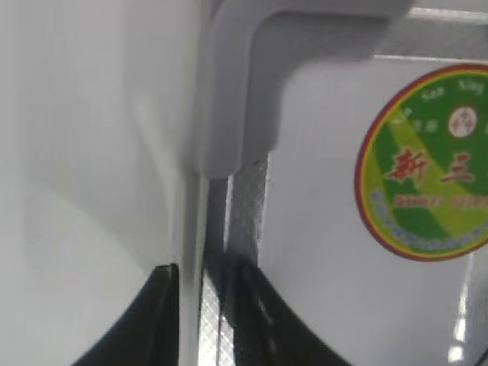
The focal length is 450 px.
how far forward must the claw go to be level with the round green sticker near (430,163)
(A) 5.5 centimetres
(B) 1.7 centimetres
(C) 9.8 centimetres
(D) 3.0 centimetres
(B) 1.7 centimetres
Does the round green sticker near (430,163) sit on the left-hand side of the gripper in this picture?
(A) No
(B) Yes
(A) No
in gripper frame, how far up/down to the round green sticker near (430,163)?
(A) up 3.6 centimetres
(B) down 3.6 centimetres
(A) up 3.6 centimetres
